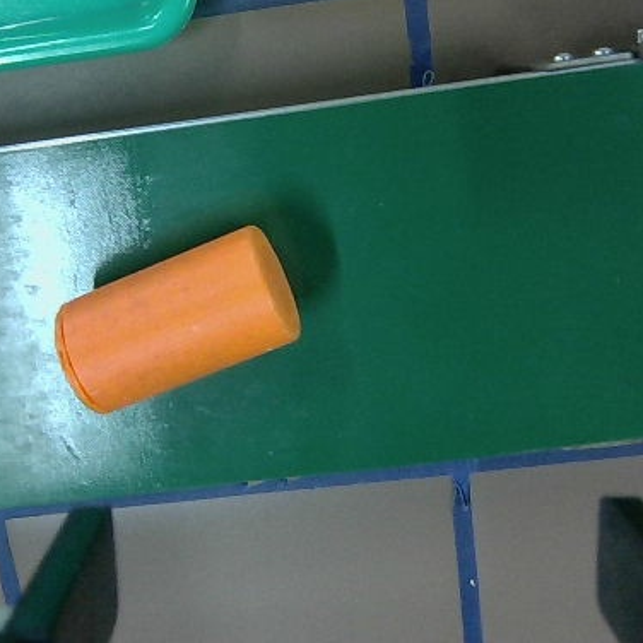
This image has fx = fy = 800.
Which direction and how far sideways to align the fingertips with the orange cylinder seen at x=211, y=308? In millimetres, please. Close to 42 millimetres to the left.
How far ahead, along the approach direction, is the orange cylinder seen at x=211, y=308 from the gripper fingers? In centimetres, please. About 13.0 centimetres along the axis.
